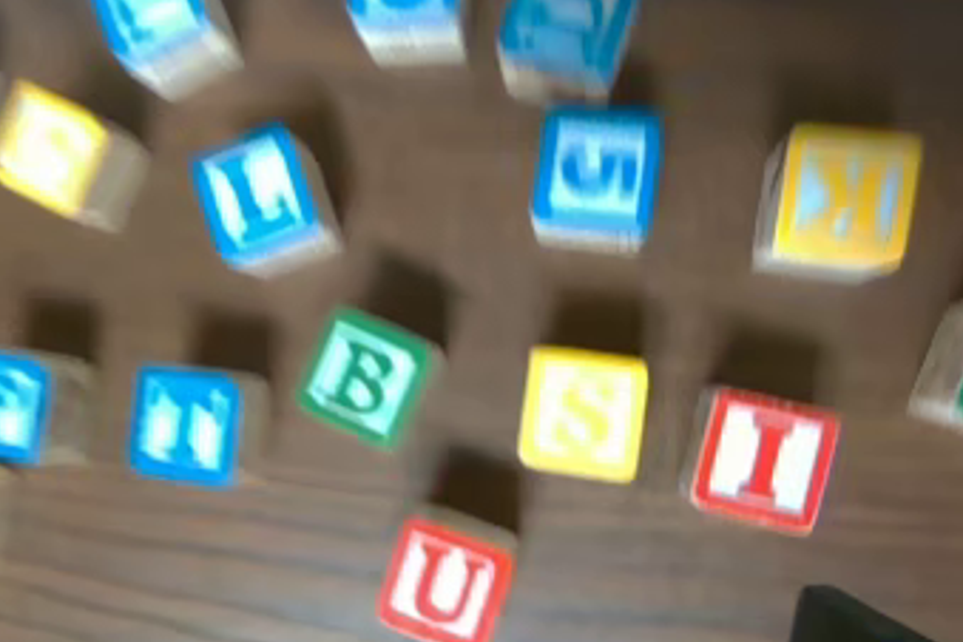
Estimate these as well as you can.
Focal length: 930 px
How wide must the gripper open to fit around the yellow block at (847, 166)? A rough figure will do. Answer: 0.03 meters
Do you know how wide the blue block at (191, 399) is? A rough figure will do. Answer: 0.03 meters
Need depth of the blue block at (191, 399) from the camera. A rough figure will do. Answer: 0.26 meters
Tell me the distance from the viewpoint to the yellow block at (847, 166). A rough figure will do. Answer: 0.23 meters
